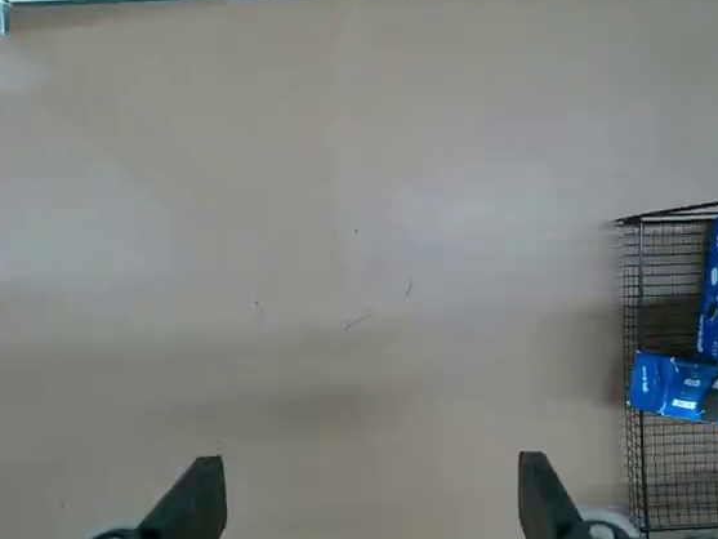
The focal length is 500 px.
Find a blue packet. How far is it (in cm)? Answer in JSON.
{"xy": [669, 387], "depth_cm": 52.0}
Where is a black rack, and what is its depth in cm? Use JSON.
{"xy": [699, 475], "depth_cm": 62.9}
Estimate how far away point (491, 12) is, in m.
0.616
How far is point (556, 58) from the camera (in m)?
0.617
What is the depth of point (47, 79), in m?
0.623
